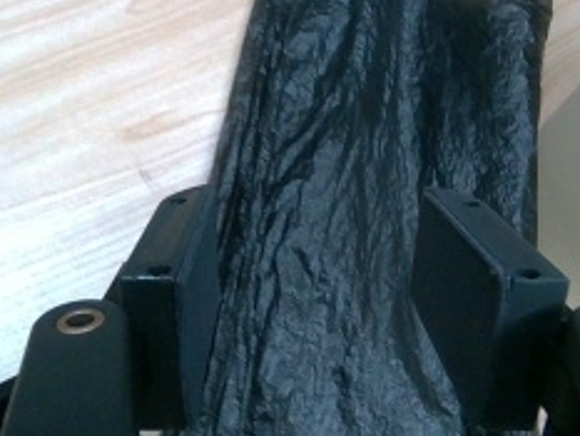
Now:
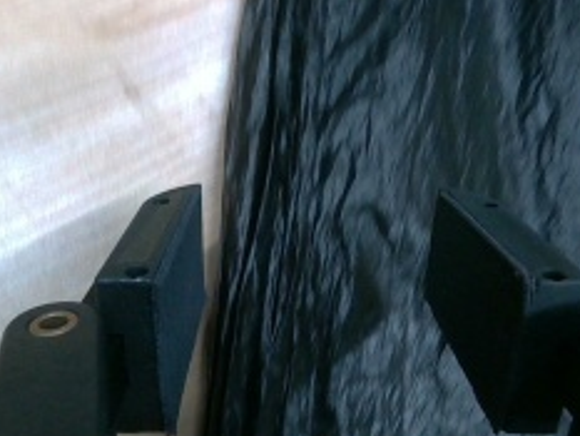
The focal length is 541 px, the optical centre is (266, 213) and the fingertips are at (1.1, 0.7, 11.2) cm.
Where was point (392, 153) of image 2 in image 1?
[315, 214]
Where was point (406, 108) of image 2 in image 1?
[327, 185]
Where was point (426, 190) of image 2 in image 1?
[339, 240]
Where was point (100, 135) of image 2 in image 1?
[121, 202]
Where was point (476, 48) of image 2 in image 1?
[388, 144]
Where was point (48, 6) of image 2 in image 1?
[95, 120]
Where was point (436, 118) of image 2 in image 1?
[351, 192]
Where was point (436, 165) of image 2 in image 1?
[349, 224]
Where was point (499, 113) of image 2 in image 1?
[404, 189]
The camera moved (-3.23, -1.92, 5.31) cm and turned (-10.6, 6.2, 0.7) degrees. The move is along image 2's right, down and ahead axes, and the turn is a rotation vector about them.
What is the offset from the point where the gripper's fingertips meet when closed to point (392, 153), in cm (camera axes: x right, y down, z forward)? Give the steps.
In image 1: (315, 214)
Lens distortion: small
Without the rotation = (315, 214) rotated by (10.6, -6.2, -0.7) degrees = (256, 113)
Shift in x = 256 - 392 = -136 px
Pixels from centre = 256 - 266 = -10 px
Depth = (focal length * move right - pixels from centre * move ahead) / shift = (541 * (-3.23) - (-10) * 5.31) / (-136) = (-1747.43 - (-53.1)) / (-136) = -1694.33 / (-136) = 12.5 cm
Right of the camera = (x - centre x) * depth / focal length = (392 - 266) * 12.5 / 541 = 2.9 cm
Down from the camera = (y - centre y) * depth / focal length = (153 - 213) * 12.5 / 541 = -1.4 cm
Offset = (right, down, depth) - fingertips = (2.9, -1.4, 12.5) - (1.1, 0.7, 11.2) = (1.8, -2.1, 1.3) cm
Between the fingers? no
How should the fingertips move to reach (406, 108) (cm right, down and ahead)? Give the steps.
In image 1: (327, 185)
Lens distortion: small
Without the rotation = (327, 185) rotated by (10.6, -6.2, -0.7) degrees = (268, 83)
Shift in x = 268 - 406 = -138 px
Pixels from centre = 268 - 266 = 2 px
Depth = (focal length * move right - pixels from centre * move ahead) / shift = (541 * (-3.23) - 2 * 5.31) / (-138) = (-1747.43 - 10.62) / (-138) = -1758.05 / (-138) = 12.7 cm
Right of the camera = (x - centre x) * depth / focal length = (406 - 266) * 12.7 / 541 = 3.3 cm
Down from the camera = (y - centre y) * depth / focal length = (108 - 213) * 12.7 / 541 = -2.5 cm
Offset = (right, down, depth) - fingertips = (3.3, -2.5, 12.7) - (1.1, 0.7, 11.2) = (2.2, -3.2, 1.5) cm
Between the fingers? no
